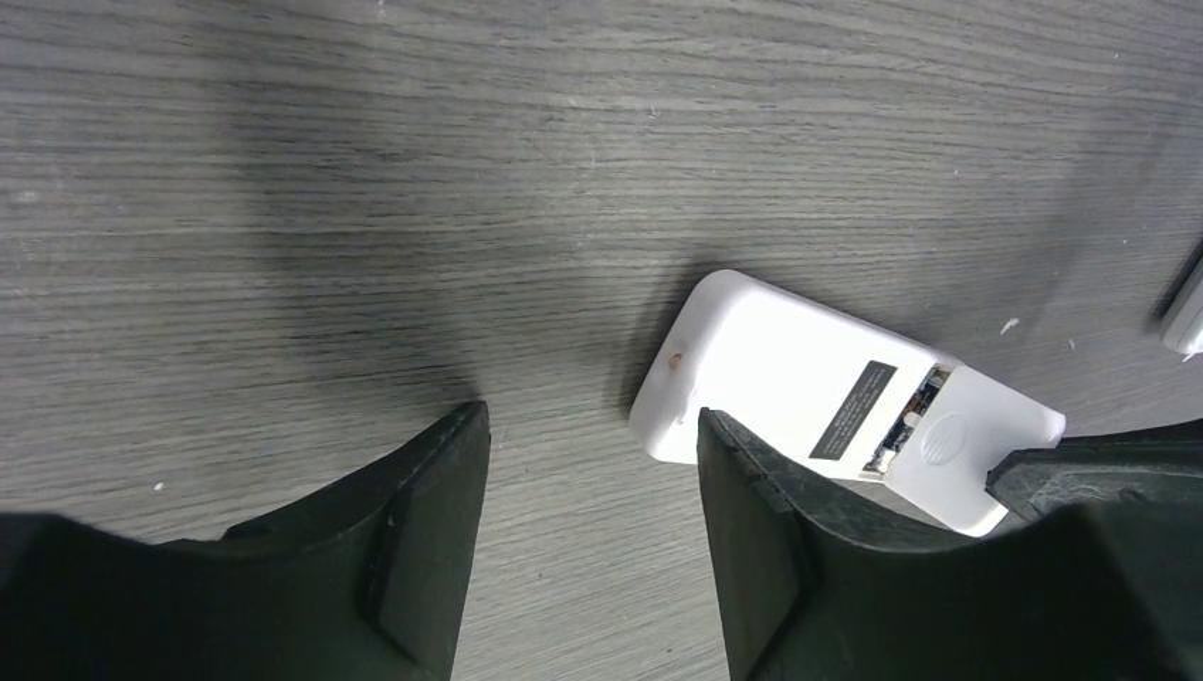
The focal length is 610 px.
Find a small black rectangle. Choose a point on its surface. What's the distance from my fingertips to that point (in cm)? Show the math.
Where the fingertips would meet: pixel (588, 417), depth ≈ 14.9 cm
Small black rectangle: pixel (878, 372), depth ≈ 18.9 cm
Forward = object depth - fingertip depth = 18.9 - 14.9 = 4.0 cm
Right of the fingertips ≈ 8.9 cm
Down from the fingertips ≈ -0.9 cm
Straight-line distance = √(forward² + right² + down²) = √(4.0² + 8.9² + (-0.9)²) = 9.8 cm
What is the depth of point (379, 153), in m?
0.112
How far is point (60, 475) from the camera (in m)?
0.114
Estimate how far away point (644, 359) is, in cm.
16.7
